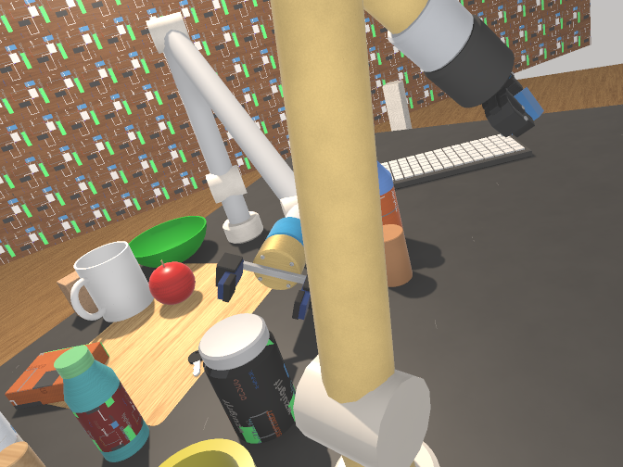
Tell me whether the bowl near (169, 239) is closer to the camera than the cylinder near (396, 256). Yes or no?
No.
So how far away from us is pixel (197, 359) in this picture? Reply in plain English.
58 cm, roughly.
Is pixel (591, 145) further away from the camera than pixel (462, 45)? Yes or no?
Yes.
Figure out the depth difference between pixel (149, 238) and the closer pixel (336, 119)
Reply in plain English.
Around 68 cm deeper.
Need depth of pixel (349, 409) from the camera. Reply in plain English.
About 28 cm.
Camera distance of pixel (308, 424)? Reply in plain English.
30 cm or so.
